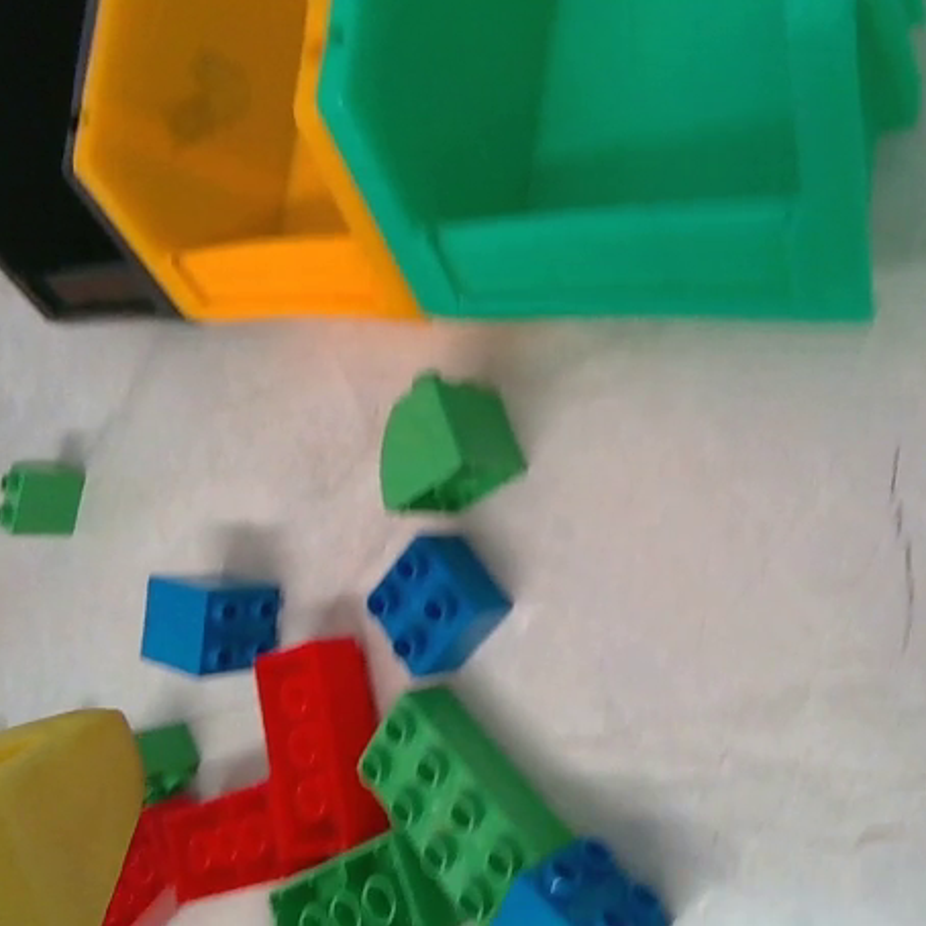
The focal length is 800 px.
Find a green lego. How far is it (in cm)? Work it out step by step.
Position in the image: (451, 790)
Opposite edges: (409, 841), (507, 757)
Size in pixels = sqrt((507 - 409)**2 + (841 - 757)**2) = 129 px
Real size ~ 3.7 cm
Distance from the camera = focal length * real size / size in pixels = 800 * 3.7 / 129 = 22.9 cm
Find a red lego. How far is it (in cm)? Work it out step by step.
Position in the image: (315, 688)
Opposite edges: (310, 641), (335, 854)
Size in pixels = sqrt((335 - 310)**2 + (854 - 641)**2) = 214 px
Real size ~ 6.6 cm
Distance from the camera = focal length * real size / size in pixels = 800 * 6.6 / 214 = 24.7 cm
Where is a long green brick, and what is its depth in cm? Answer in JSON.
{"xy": [374, 888], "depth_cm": 23.7}
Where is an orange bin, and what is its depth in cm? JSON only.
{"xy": [192, 158], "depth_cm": 28.9}
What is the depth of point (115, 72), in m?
0.265
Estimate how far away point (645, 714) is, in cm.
21.4
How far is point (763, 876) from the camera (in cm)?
19.2
